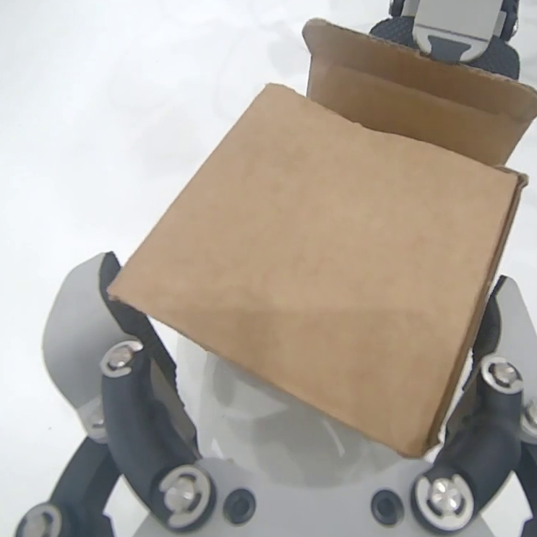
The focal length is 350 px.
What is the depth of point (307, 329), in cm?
8.0
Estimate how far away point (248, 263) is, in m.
0.088
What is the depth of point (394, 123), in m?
0.112
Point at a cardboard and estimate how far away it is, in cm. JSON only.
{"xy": [330, 253], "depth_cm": 8.9}
